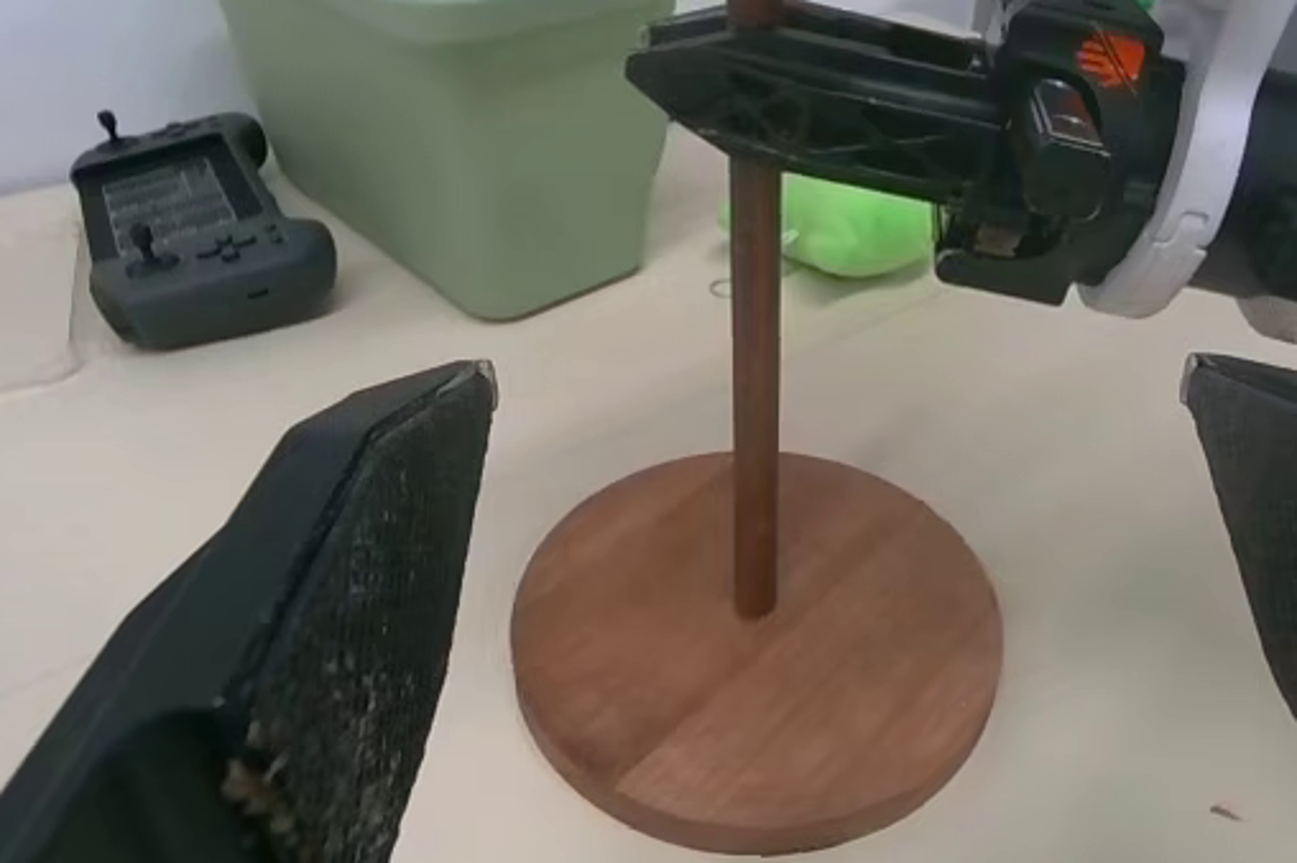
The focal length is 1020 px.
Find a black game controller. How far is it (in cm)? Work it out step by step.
Pixel: (187, 220)
Opposite edges: (90, 252), (286, 215)
Size in pixels = √((286 - 90)² + (252 - 215)²) = 199 px
True size ≈ 9.1 cm
Depth = focal length × true size / size in pixels = 1020 × 9.1 / 199 = 46.6 cm
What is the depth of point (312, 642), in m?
0.063
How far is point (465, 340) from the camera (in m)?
0.431
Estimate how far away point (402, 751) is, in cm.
7.5
